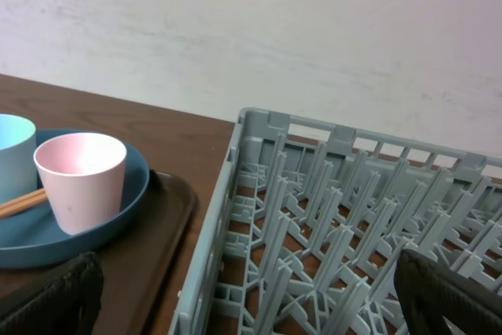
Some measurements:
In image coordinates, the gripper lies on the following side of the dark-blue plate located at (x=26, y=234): right.
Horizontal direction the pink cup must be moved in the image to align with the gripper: right.
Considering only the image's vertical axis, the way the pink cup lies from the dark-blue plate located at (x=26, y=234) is up.
